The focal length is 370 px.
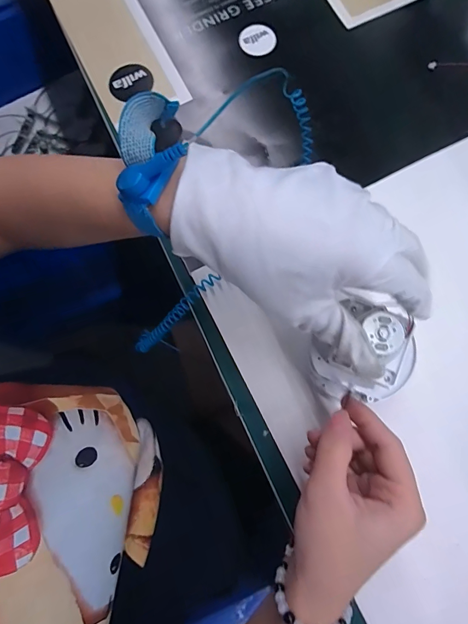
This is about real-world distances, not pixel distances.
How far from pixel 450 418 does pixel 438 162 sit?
212 mm

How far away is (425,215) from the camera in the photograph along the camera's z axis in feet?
1.00

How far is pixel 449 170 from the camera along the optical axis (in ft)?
1.00

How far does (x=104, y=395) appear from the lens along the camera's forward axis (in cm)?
30.8

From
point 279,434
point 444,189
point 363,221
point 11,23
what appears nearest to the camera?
point 363,221

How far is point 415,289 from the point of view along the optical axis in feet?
0.60

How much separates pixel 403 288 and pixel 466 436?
16.2 cm

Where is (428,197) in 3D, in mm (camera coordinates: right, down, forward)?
(165, -97, 304)

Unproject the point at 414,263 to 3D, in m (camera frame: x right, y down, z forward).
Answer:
(0.093, -0.025, 0.185)

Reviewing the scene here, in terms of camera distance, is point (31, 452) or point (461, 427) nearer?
point (31, 452)

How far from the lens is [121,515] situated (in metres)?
0.26

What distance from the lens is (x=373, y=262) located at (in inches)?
6.65

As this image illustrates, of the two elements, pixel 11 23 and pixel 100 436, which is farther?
pixel 11 23

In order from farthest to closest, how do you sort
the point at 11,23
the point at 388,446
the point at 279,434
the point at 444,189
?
the point at 11,23 → the point at 444,189 → the point at 279,434 → the point at 388,446

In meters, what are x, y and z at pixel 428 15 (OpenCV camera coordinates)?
(0.202, -0.307, 0.376)

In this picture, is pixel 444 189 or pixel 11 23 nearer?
pixel 444 189

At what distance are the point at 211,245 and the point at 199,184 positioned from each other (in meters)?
0.03

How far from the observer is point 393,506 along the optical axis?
0.612 feet

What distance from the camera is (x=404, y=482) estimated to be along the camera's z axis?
0.630ft

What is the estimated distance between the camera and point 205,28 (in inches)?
14.16

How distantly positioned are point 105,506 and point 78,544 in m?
0.03

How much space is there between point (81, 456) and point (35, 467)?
0.111ft
